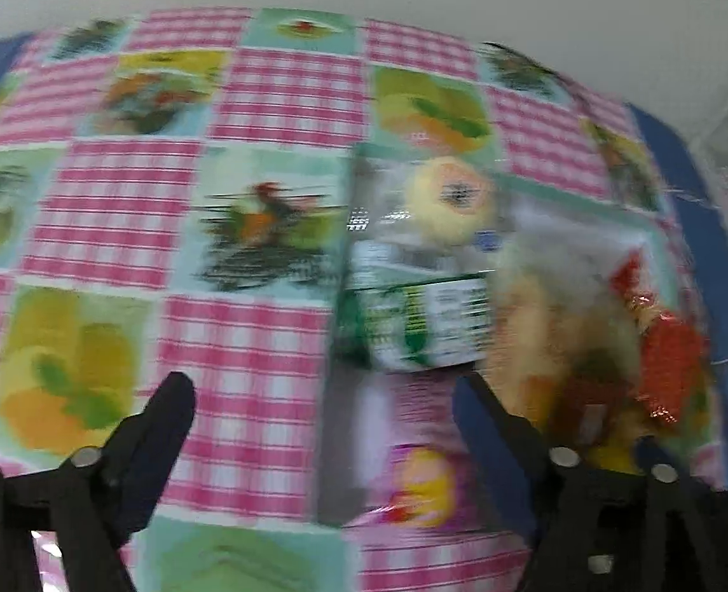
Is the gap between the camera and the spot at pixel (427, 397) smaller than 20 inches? Yep
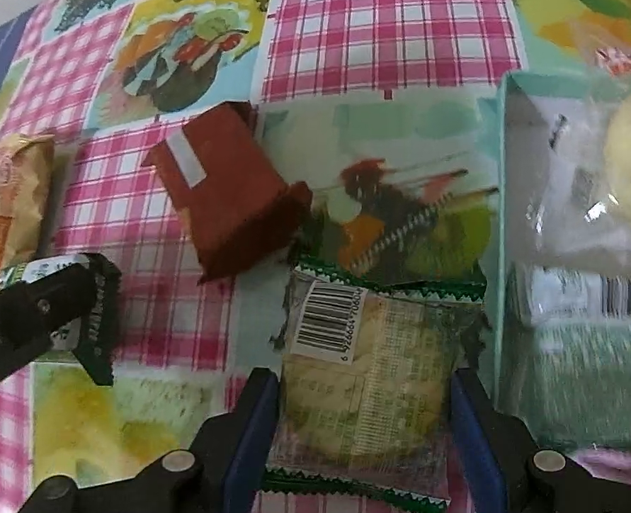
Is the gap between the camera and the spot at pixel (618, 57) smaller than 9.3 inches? Yep
